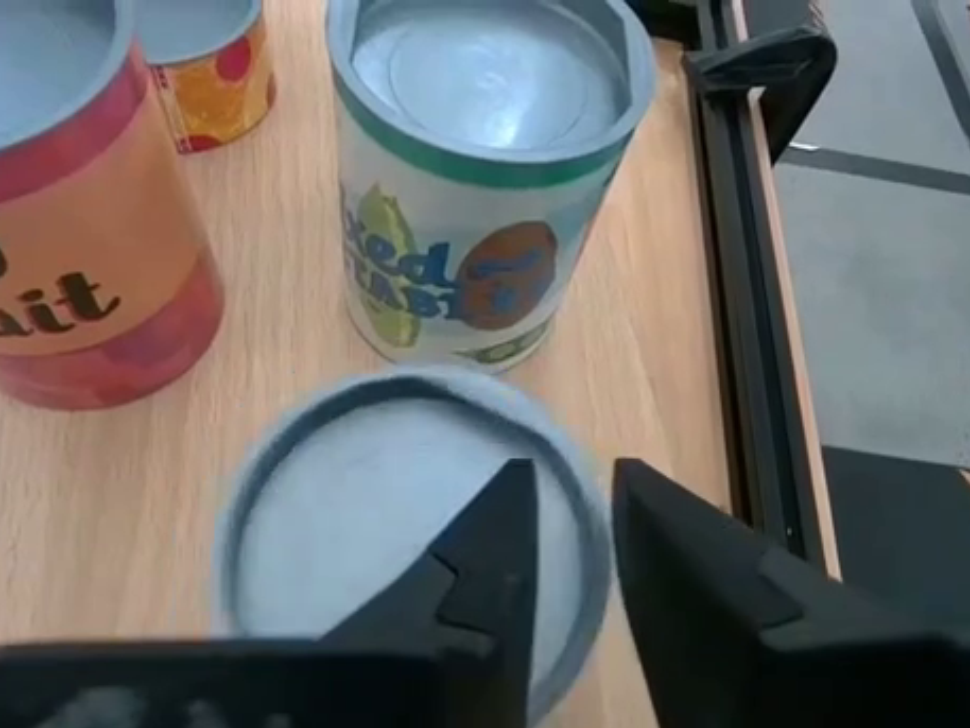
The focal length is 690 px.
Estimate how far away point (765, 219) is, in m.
0.275
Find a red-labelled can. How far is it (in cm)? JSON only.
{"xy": [28, 234], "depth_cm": 11.6}
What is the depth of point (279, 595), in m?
0.108
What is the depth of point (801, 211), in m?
1.433
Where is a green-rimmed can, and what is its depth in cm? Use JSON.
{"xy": [472, 172], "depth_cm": 11.9}
